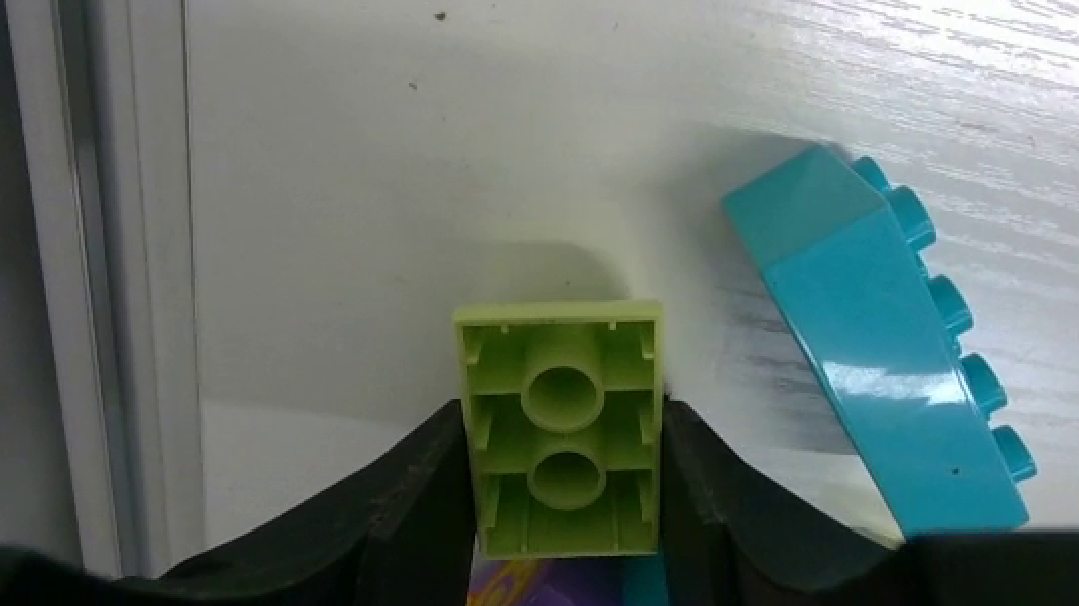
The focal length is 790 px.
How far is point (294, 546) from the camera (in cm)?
7.9
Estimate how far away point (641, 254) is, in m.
0.138
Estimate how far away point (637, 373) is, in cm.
12.5
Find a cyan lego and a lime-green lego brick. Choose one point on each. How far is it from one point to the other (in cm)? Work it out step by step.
Cyan lego: pixel (832, 236), depth ≈ 10.5 cm
Lime-green lego brick: pixel (564, 387), depth ≈ 12.9 cm
Offset in the image plane ≈ 4.3 cm
Depth offset = 12.9 − 10.5 = 2.4 cm
Total distance = √(offset in the image plane² + depth offset²) = √(4.3² + 2.4²) = 4.9 cm
